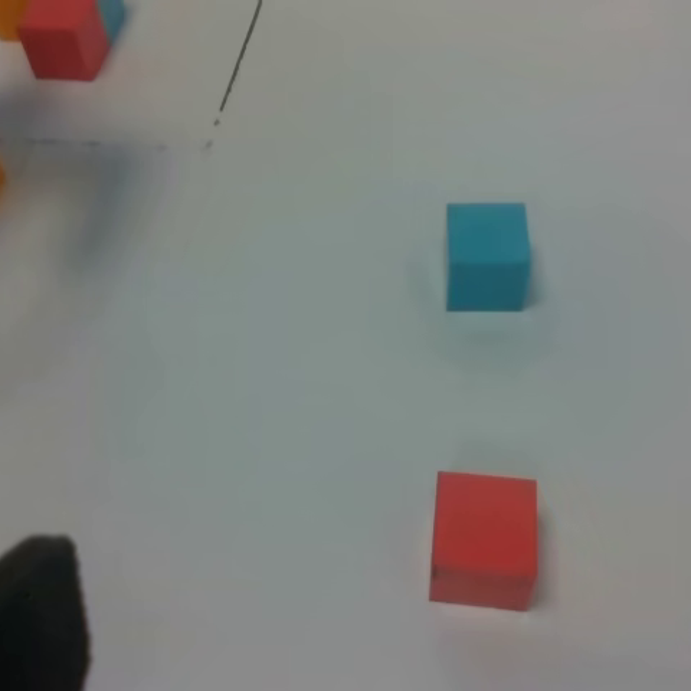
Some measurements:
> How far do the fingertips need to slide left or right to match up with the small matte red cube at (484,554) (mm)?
Best guess: 50 mm right.
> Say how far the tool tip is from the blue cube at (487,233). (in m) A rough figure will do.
The blue cube at (487,233) is 0.33 m away.
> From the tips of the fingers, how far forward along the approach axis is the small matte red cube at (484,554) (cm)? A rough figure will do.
Around 17 cm to go.
